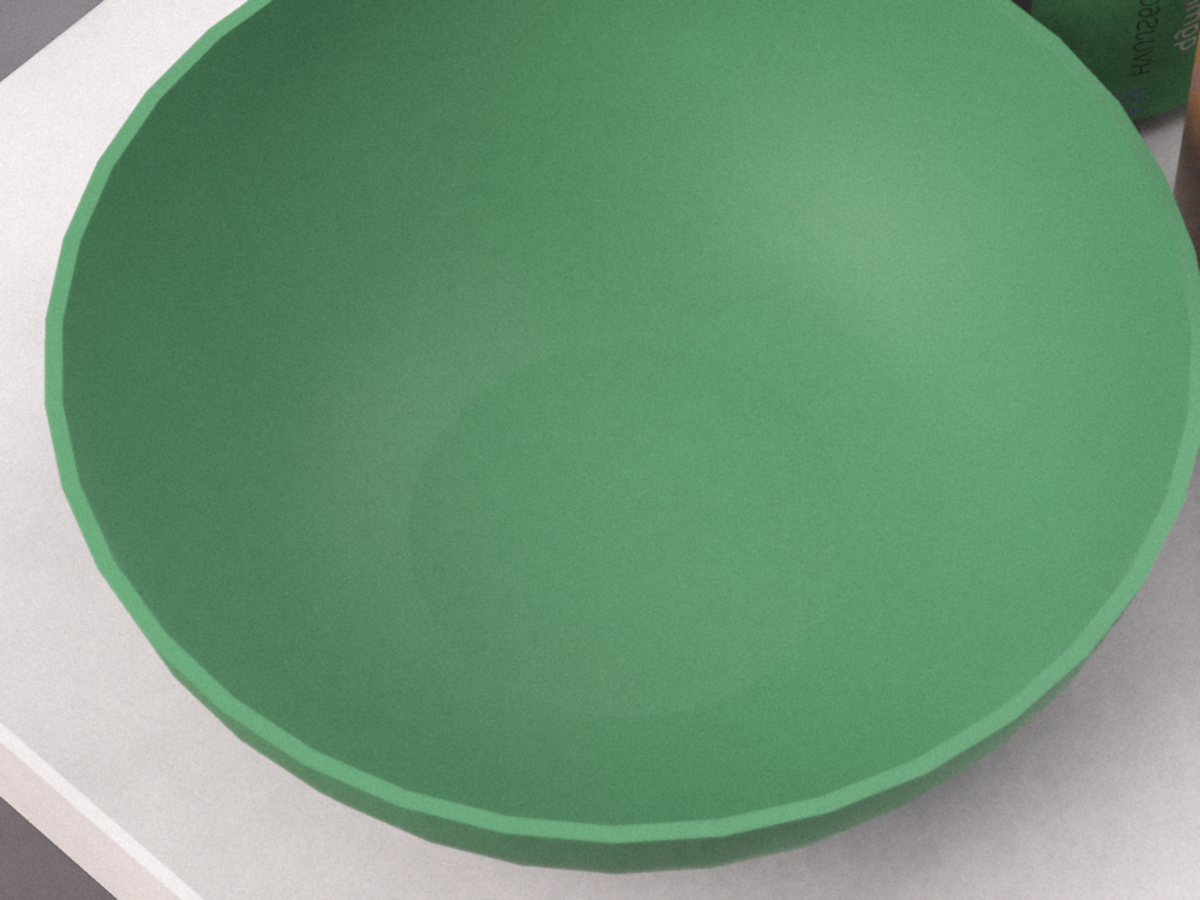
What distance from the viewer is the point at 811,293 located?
2.585ft

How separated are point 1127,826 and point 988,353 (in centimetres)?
9.0

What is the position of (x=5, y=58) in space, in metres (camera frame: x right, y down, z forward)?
(-0.134, -0.088, 0.967)

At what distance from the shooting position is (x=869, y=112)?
780 millimetres

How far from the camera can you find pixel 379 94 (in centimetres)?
77.9

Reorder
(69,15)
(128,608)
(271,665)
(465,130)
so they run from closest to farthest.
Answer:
(128,608) < (271,665) < (465,130) < (69,15)

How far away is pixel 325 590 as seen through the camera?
756 mm

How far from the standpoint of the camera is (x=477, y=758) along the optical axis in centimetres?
73.6

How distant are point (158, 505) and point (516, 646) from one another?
2.69 inches

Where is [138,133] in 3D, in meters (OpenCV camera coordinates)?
(-0.080, -0.055, 0.740)

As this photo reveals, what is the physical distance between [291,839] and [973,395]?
14.6cm

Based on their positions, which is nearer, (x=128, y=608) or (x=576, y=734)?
(x=128, y=608)

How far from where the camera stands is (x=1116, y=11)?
0.785 meters

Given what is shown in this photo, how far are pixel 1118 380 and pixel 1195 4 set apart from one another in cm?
8.8

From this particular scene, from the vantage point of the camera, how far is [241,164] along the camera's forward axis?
766mm

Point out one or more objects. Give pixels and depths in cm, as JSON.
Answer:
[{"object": "bowl", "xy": [625, 404], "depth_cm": 78.2}]

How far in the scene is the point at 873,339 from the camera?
0.782 metres

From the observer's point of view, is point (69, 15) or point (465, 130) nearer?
point (465, 130)
